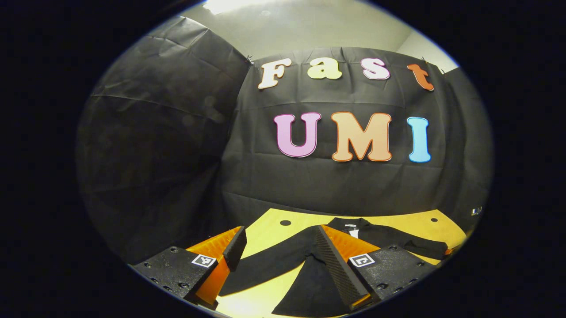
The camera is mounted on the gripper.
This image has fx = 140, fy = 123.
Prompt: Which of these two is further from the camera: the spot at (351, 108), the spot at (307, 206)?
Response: the spot at (307, 206)

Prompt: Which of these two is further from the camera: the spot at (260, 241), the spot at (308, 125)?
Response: the spot at (308, 125)

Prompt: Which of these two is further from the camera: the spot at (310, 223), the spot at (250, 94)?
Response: the spot at (250, 94)

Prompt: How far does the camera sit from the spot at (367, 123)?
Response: approximately 25.0 in

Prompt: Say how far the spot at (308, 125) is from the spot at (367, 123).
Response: approximately 13.4 in

